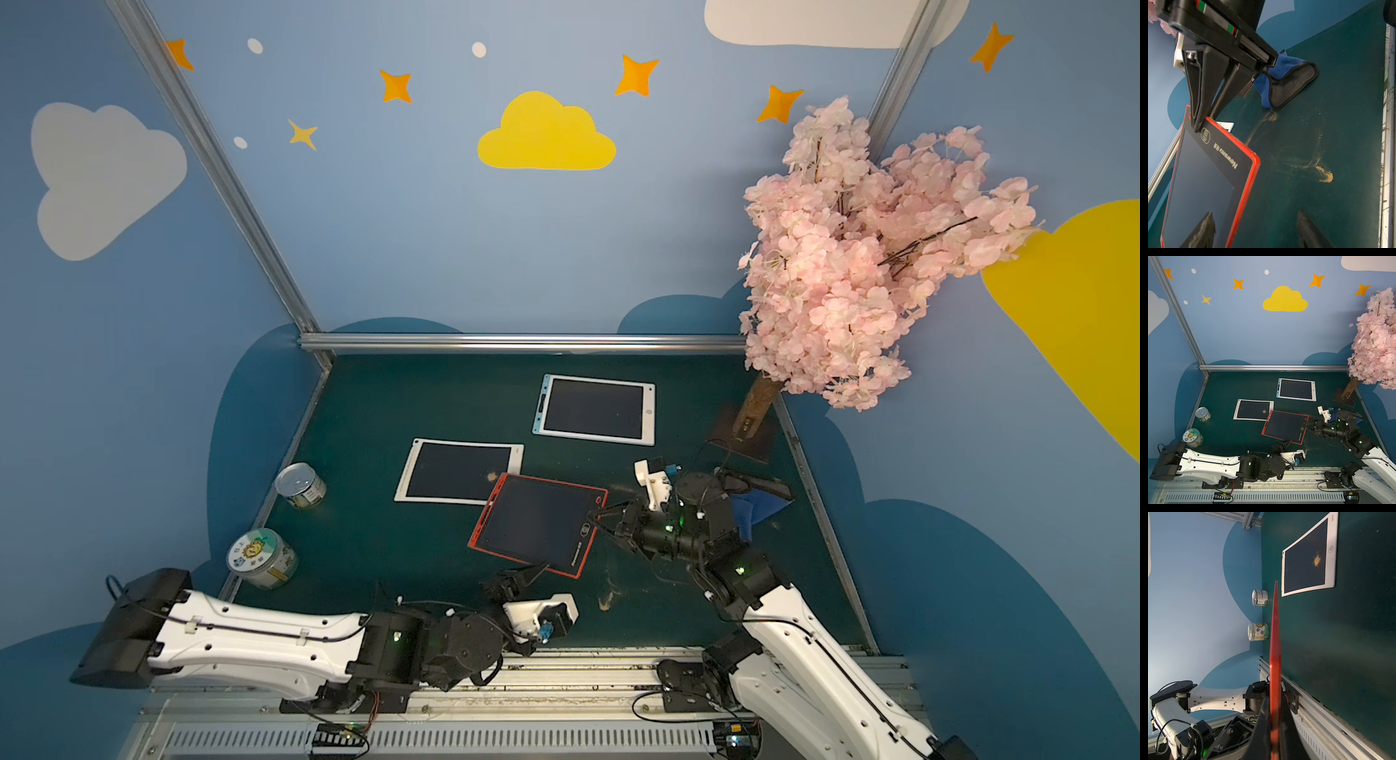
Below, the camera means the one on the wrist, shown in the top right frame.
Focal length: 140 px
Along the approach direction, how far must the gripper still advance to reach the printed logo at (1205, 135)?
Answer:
Approx. 2.2 in.
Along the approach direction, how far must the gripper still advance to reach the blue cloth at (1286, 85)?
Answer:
Approx. 13.7 in.
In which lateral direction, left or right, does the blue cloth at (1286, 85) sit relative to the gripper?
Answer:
I'm going with right.
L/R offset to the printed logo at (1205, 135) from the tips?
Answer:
Maybe 1.9 in left.
